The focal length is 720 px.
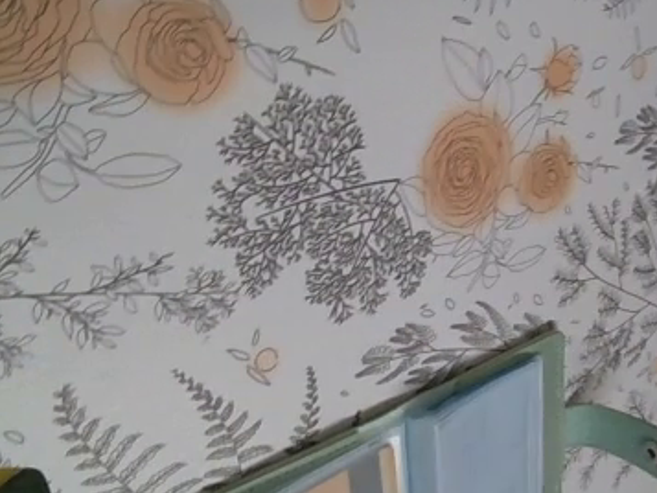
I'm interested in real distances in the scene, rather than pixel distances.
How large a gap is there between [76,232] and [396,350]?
0.113 metres

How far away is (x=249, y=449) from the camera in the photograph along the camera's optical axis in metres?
0.216

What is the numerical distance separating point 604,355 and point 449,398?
0.101 metres

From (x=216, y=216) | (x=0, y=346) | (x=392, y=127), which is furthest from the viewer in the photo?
(x=392, y=127)

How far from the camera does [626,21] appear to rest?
267 millimetres

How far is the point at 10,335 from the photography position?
0.170 meters

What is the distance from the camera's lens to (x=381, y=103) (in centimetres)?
21.2

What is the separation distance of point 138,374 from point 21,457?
33 mm

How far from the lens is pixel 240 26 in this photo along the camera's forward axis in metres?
0.182

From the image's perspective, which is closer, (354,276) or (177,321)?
(177,321)

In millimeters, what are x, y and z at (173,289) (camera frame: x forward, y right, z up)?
(190, -40, -11)

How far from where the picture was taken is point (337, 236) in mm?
215

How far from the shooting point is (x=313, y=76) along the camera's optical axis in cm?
19.8

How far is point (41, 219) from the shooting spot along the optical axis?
168 mm

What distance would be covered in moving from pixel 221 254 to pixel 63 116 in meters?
0.054

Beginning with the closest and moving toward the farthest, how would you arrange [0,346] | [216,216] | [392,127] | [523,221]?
1. [0,346]
2. [216,216]
3. [392,127]
4. [523,221]

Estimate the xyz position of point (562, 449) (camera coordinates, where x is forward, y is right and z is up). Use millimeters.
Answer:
(301, 100, -87)

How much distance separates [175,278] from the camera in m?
0.190

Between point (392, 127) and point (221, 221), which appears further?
point (392, 127)

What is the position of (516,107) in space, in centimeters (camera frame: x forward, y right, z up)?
(24.4, 6.5, 4.8)

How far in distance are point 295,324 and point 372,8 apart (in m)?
0.094

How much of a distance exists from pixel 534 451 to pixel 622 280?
0.278ft

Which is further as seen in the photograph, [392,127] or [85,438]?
[392,127]
